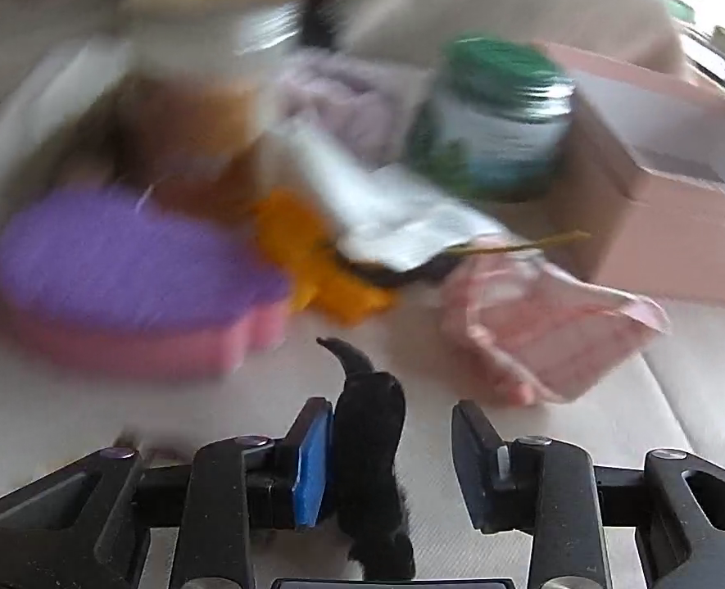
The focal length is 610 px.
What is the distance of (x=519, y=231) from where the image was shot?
1.026 ft

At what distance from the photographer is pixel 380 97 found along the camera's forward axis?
0.300 meters

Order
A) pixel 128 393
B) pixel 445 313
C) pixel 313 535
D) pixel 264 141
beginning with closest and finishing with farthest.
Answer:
pixel 313 535, pixel 128 393, pixel 445 313, pixel 264 141

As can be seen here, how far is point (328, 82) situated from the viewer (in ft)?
1.008

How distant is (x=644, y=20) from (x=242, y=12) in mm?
388

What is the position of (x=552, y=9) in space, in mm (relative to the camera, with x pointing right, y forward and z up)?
(151, 440, 229)

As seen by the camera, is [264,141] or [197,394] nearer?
[197,394]

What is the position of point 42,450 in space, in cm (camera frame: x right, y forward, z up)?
(-10.2, 17.2, -5.0)

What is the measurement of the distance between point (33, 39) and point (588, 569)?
73.1 centimetres

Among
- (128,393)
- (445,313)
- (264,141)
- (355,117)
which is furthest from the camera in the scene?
(355,117)

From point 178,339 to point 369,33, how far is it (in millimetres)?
325

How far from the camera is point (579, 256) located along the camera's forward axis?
11.81 inches

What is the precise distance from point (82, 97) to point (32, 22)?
0.411 meters

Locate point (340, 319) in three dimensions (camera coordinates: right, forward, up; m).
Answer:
(-0.009, 0.243, -0.010)

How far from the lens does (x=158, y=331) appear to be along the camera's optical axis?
0.186 metres

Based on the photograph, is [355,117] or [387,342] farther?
[355,117]

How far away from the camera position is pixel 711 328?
28.2 centimetres

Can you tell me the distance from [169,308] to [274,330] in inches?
1.69

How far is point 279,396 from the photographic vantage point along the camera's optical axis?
209mm

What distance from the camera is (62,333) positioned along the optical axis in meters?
0.185

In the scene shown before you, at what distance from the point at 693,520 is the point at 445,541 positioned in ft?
0.380

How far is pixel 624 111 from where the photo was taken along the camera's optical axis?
429 millimetres

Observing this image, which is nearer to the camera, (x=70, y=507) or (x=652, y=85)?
(x=70, y=507)
